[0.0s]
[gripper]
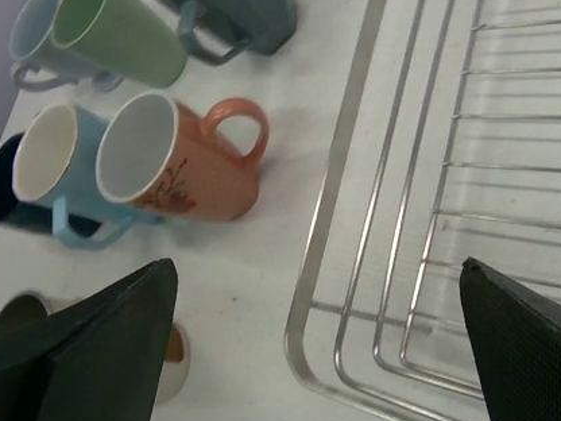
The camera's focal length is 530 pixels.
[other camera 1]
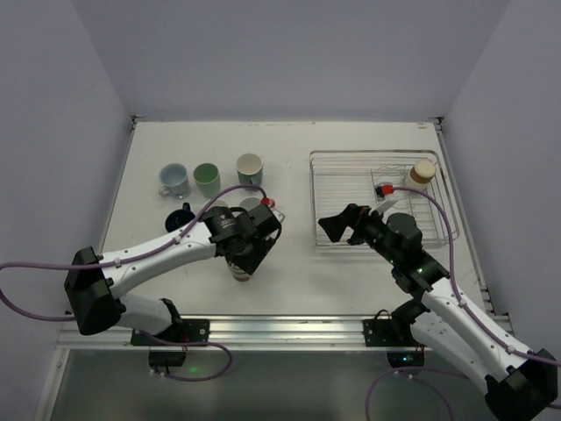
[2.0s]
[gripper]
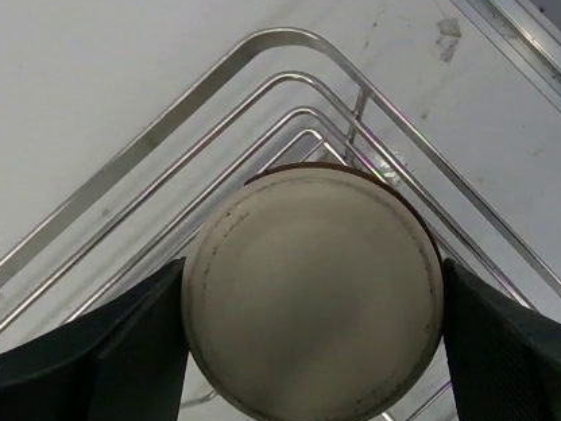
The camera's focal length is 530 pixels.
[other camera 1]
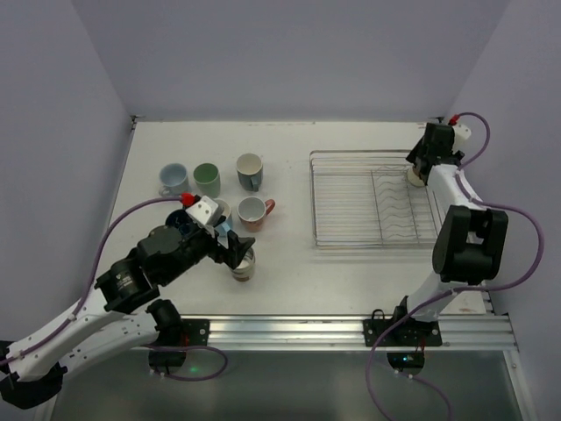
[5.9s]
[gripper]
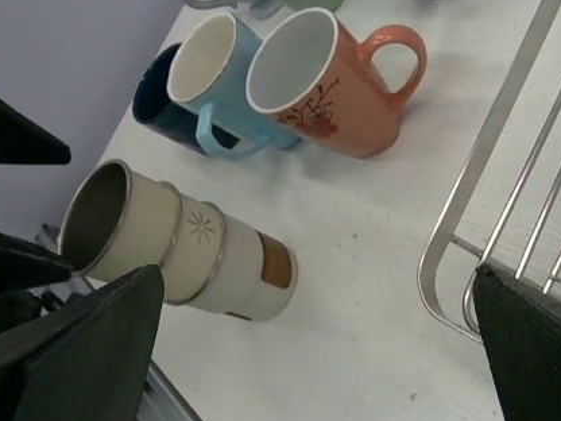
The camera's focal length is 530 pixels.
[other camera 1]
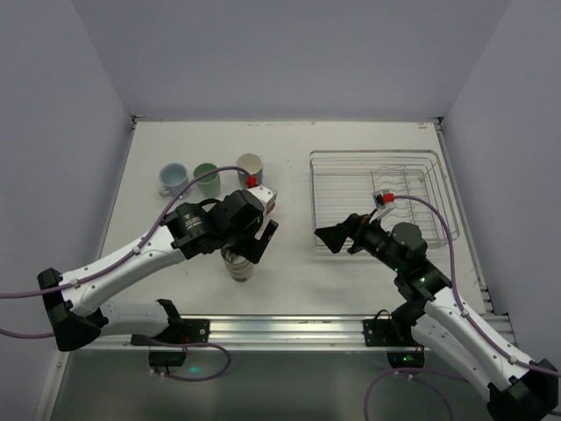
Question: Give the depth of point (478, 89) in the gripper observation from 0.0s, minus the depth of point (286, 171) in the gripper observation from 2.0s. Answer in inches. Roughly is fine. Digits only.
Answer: 8

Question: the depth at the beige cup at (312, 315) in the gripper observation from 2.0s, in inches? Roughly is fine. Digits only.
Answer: 5

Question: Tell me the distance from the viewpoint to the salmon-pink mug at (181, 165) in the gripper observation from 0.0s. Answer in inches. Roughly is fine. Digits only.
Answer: 14

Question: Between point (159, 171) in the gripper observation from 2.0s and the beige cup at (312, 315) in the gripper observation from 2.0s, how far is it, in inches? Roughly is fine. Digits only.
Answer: 7

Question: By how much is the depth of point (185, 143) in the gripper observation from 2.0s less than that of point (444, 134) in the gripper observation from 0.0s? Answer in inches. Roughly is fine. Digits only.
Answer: 2

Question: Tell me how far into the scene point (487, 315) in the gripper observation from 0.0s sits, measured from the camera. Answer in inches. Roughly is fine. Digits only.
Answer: 5

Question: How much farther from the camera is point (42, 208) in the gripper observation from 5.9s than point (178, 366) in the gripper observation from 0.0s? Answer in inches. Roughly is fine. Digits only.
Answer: 15

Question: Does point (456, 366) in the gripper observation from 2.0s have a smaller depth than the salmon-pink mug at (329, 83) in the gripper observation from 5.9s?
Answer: yes

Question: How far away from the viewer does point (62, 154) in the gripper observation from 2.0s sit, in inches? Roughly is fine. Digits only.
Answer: 12

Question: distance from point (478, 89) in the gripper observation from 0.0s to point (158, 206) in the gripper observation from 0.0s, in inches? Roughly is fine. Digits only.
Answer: 9

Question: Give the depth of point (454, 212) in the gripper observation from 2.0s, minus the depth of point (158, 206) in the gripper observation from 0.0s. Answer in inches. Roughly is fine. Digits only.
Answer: -4

